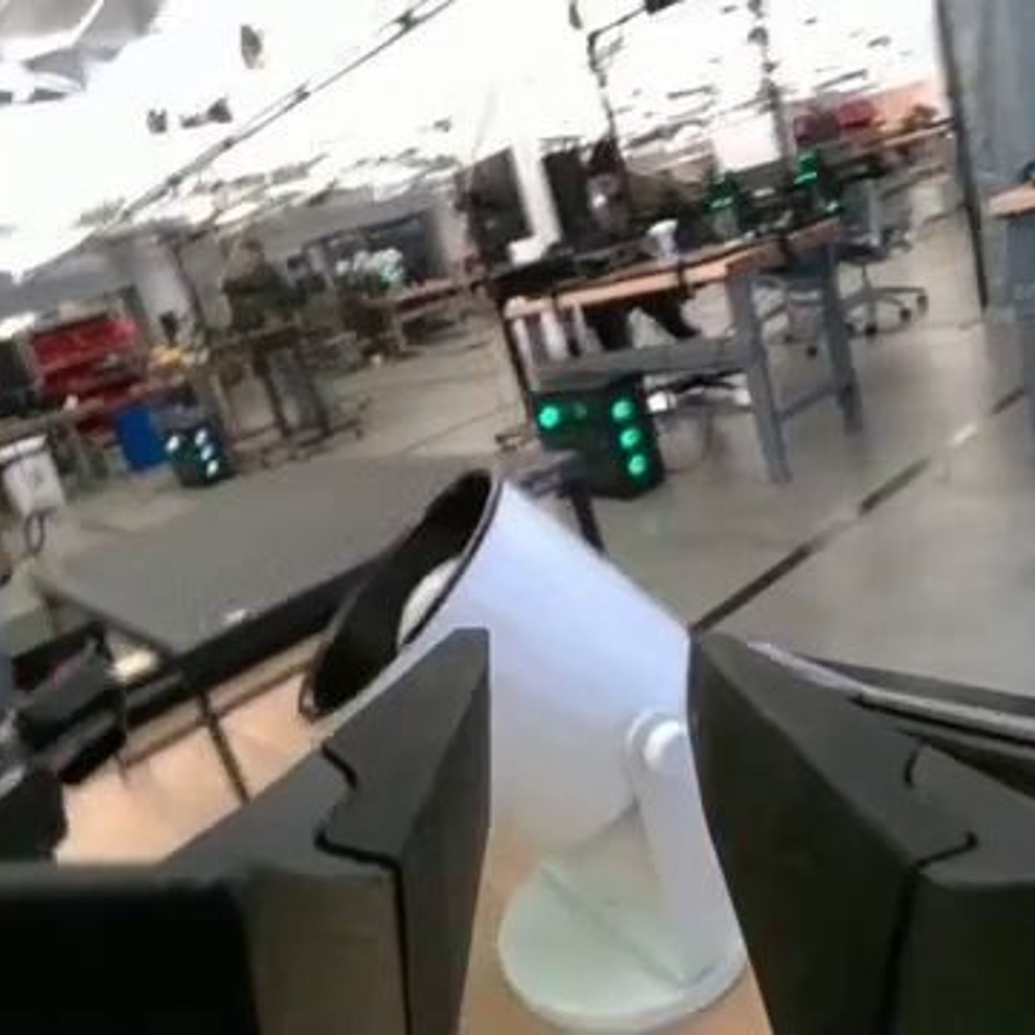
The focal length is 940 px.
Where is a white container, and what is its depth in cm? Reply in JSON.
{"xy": [21, 461], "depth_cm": 474.1}
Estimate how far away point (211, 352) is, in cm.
506.0
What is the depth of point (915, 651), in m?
2.037
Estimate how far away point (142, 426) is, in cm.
499.1
